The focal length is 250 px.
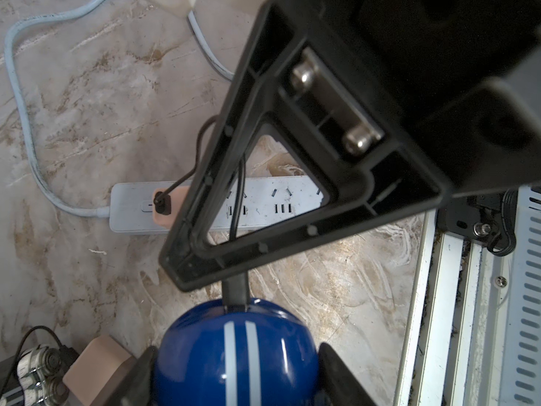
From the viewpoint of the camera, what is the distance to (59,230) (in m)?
0.22

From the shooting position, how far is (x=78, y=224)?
0.22 metres

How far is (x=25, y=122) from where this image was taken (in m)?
0.23

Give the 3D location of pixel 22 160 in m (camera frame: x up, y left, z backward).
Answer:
(0.042, 0.261, -0.230)

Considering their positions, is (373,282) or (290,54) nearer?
(290,54)

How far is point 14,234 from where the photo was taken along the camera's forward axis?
21.2 cm

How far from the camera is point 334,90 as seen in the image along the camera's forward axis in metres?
0.06

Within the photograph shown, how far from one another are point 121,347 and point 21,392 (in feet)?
0.24

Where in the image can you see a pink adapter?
(178, 200)

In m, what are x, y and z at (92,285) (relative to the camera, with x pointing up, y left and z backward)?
(-0.074, 0.171, -0.213)

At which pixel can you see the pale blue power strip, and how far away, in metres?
(134, 213), 0.208 metres

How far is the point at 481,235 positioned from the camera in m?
0.27

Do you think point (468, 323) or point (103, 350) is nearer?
point (103, 350)

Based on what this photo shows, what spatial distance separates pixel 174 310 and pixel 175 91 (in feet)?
0.72

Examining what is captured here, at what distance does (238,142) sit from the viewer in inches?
2.75

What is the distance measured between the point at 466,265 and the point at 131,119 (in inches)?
15.01

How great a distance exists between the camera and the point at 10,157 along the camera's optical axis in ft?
0.75

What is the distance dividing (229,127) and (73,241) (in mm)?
244

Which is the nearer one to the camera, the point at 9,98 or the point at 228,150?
the point at 228,150
